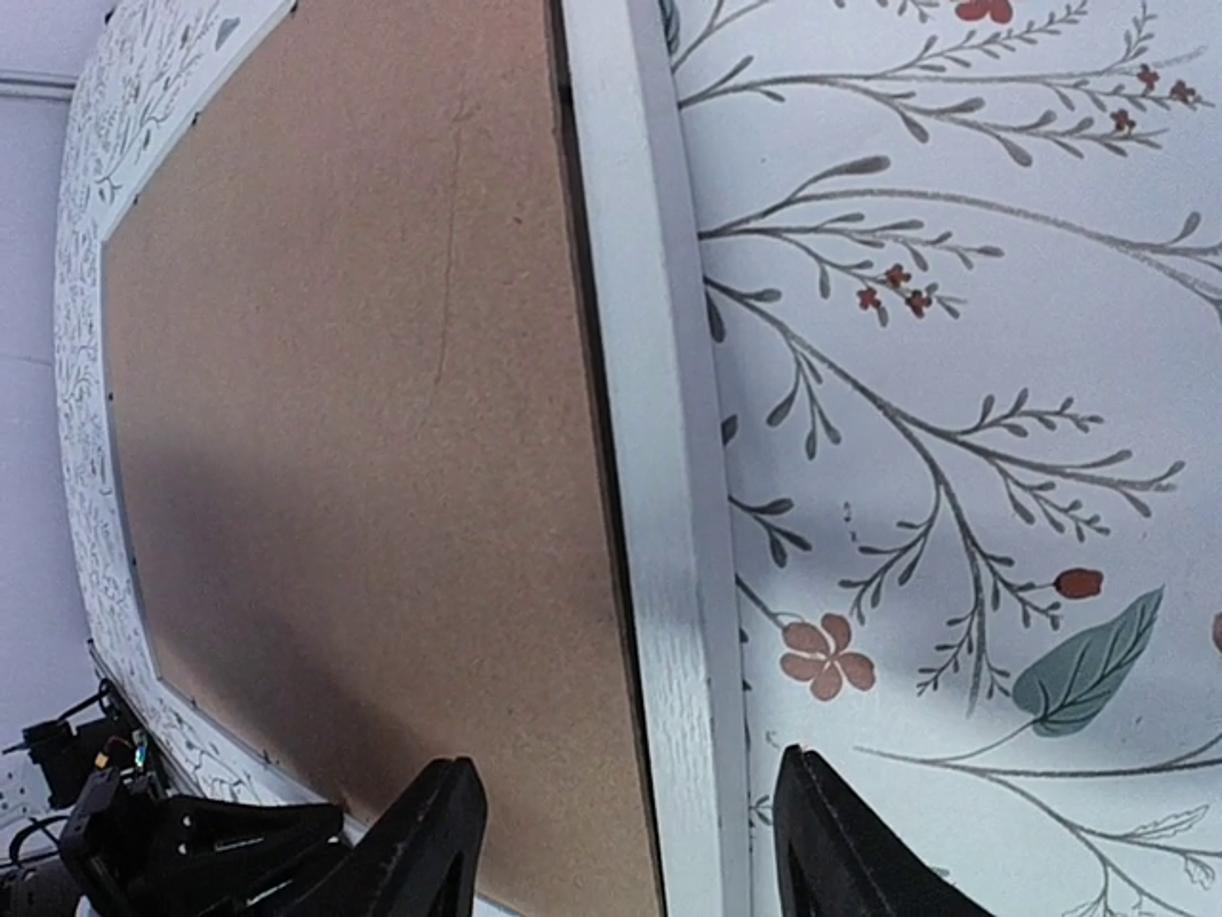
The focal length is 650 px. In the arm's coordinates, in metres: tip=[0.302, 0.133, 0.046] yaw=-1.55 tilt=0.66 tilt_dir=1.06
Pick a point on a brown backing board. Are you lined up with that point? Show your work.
Brown backing board: at (346, 362)
Going straight down, the gripper lands at: (712, 707)
Error right in the picture ~ -0.113 m
Error up in the picture ~ 0.071 m
Picture right, in the arm's axes = (cos(yaw), sin(yaw)) = (cos(-1.55), sin(-1.55)) = (0.021, -1.000)
Picture up, in the arm's axes = (-sin(yaw), cos(yaw)) = (1.000, 0.021)
Move = error right * picture right + error up * picture up = -0.113 * (0.021, -1.000) + 0.071 * (1.000, 0.021) = (0.069, 0.114) m
Target = tip + move = (0.302, 0.133) + (0.069, 0.114) = (0.371, 0.247) m
Distance to move = sqrt(0.069**2 + 0.114**2) = 0.133 m
Lined up (within 0.02 m)? 0.133 >= 0.02, so no
